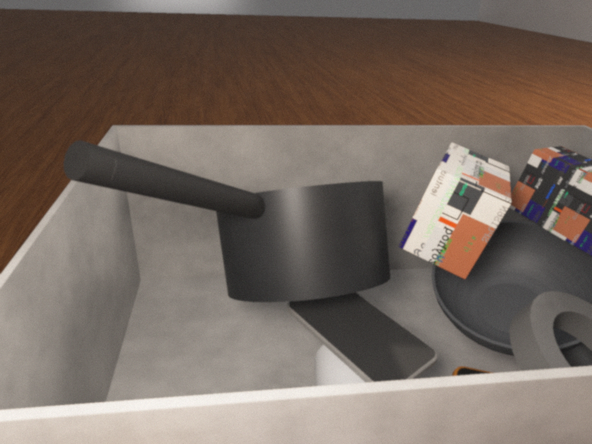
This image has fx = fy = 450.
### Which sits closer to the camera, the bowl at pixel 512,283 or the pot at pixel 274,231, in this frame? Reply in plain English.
Depth-wise, of the bowl at pixel 512,283 and the pot at pixel 274,231, the nearer is the pot.

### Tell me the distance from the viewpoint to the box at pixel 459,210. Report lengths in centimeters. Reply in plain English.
The box at pixel 459,210 has a depth from the camera of 38.5 centimeters.

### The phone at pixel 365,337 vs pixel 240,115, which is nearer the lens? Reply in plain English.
When the phone at pixel 365,337 and pixel 240,115 are compared by distance to the camera, the closer is the phone at pixel 365,337.

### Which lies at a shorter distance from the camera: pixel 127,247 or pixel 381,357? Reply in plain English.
In this photo, of pixel 127,247 and pixel 381,357, the one closer to the camera is pixel 381,357.

